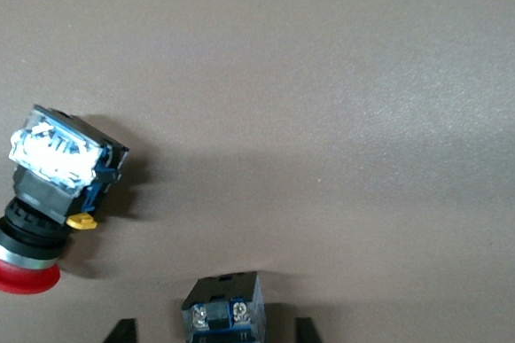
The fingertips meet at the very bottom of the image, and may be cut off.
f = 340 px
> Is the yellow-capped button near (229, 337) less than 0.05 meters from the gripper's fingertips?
Yes.
